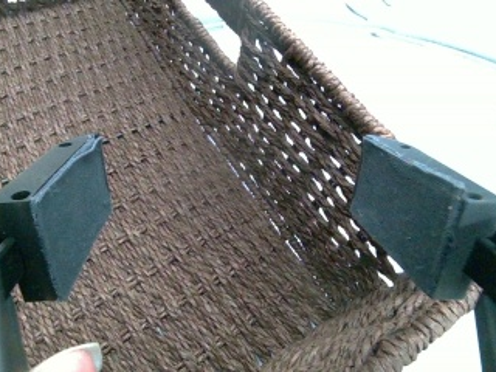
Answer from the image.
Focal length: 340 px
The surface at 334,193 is seven centimetres above the table.
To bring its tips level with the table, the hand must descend twelve centimetres.
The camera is twenty-one centimetres above the table.
